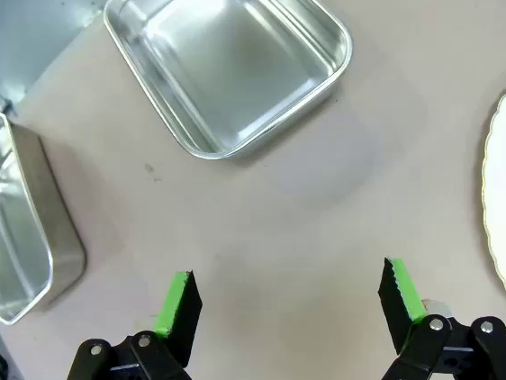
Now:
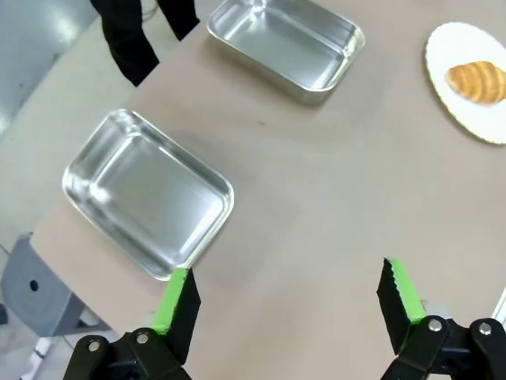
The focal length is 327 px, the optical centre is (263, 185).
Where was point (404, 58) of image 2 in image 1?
[452, 112]
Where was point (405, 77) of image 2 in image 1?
[436, 153]
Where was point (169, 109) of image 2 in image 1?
[65, 114]
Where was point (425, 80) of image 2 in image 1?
[474, 168]
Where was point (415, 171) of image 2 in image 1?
[366, 329]
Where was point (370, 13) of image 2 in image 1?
[420, 13]
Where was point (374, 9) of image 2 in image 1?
[432, 7]
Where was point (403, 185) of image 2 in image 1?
[332, 342]
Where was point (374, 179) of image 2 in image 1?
[285, 317]
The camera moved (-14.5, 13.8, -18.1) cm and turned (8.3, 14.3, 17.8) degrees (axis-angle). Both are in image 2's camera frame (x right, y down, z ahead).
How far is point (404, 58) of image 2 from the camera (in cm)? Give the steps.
Same point in image 1: (452, 112)
Lens distortion: too large to triangulate
Depth ≈ 43.8 cm
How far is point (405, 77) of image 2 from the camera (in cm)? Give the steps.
Same point in image 1: (436, 153)
Lens distortion: too large to triangulate
Depth ≈ 43.1 cm
